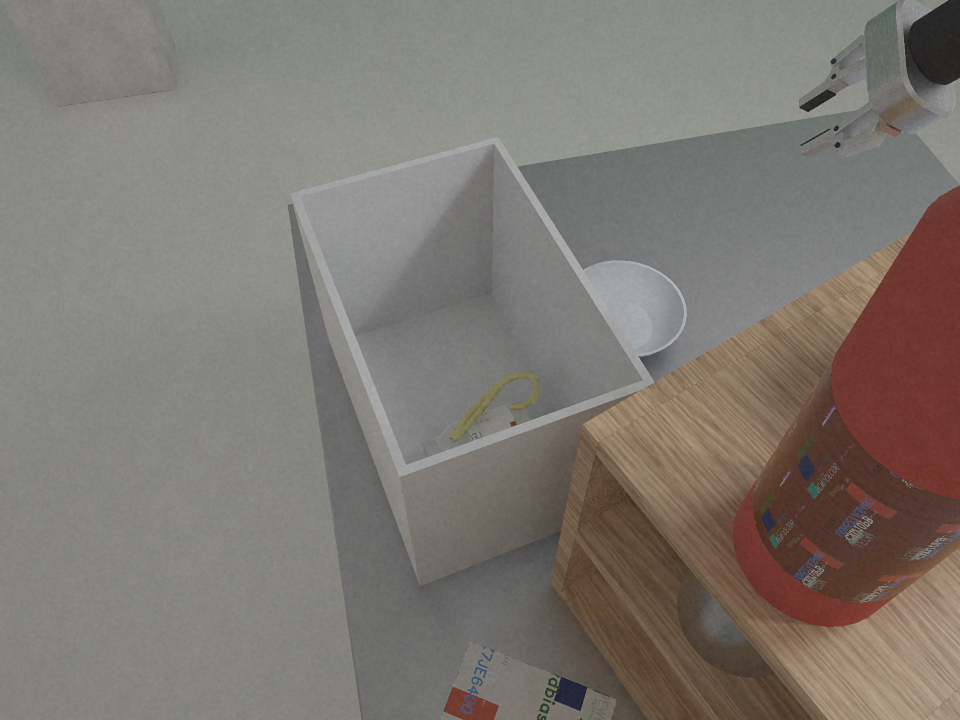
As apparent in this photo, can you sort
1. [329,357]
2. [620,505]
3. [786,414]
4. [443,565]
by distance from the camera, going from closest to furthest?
[786,414], [620,505], [443,565], [329,357]

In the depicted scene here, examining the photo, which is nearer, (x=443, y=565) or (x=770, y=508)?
(x=770, y=508)

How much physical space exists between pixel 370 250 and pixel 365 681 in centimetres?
39.8

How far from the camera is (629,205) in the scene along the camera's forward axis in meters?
1.004

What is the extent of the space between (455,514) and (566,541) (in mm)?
90

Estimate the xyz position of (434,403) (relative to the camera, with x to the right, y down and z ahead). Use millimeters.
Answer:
(-48, 46, 833)

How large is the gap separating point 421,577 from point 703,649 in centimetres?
26.8

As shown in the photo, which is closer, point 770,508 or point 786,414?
point 770,508

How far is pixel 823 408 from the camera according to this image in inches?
12.94

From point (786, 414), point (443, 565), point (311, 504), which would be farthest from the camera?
point (311, 504)

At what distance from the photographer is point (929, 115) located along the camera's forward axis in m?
0.568

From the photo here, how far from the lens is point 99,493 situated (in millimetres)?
1480

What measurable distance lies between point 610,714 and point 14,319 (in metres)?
1.590

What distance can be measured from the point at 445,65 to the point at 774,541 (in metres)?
2.067

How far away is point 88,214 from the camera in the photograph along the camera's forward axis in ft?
6.225

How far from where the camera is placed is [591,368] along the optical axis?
2.248 ft

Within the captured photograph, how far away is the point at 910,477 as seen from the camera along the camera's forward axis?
29.6 cm

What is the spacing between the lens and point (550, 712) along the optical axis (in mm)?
642

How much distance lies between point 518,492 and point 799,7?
2298 mm

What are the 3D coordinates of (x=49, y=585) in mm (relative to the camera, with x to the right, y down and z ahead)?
(-748, 392, 1380)

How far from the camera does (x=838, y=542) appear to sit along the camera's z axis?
1.152 ft

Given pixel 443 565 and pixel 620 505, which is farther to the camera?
pixel 443 565

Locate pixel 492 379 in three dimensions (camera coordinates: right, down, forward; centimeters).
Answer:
(1.3, 2.1, 85.0)
